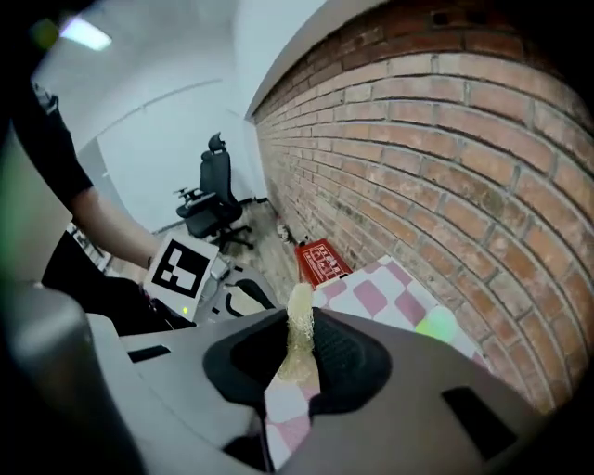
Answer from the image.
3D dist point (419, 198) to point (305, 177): 0.67 meters
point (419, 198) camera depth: 0.27 meters
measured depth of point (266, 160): 1.68 meters
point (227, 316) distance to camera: 0.17 meters
